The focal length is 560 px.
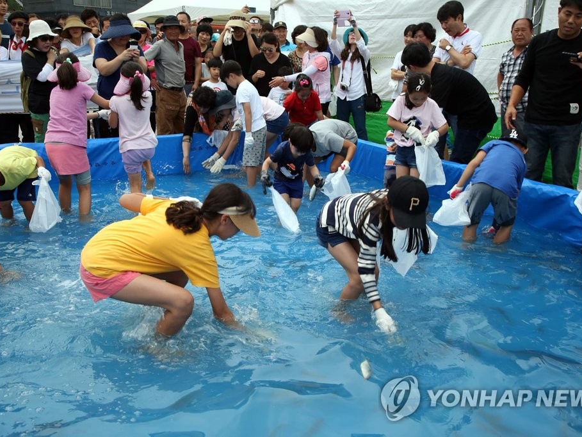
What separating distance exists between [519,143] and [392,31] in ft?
16.1

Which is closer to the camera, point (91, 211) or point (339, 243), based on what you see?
point (339, 243)

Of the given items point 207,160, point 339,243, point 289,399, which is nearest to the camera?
point 289,399

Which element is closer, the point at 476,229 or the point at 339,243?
the point at 339,243

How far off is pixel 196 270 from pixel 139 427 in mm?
841

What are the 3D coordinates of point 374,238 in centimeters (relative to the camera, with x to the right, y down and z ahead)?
(49, 12, 326)

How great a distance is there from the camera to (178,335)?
134 inches

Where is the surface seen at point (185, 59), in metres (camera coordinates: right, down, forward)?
(-1.57, -2.37, 8.34)

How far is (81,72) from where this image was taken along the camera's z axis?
5.67 meters

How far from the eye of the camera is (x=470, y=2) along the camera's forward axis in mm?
8011

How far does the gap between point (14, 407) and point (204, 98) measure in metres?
4.70

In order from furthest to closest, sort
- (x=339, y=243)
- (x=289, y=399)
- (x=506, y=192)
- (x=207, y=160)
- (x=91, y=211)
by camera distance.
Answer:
1. (x=207, y=160)
2. (x=91, y=211)
3. (x=506, y=192)
4. (x=339, y=243)
5. (x=289, y=399)

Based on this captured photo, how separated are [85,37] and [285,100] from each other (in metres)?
3.30

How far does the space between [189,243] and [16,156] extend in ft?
9.31

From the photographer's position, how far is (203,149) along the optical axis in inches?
311

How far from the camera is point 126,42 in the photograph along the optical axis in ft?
21.6

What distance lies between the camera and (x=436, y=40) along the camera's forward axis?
8.49 meters

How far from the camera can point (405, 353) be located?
335 cm

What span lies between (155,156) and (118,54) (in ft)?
4.92

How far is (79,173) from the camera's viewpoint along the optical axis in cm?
549

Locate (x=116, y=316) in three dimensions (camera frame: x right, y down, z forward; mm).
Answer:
(-1175, 656, 3744)

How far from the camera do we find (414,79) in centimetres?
509
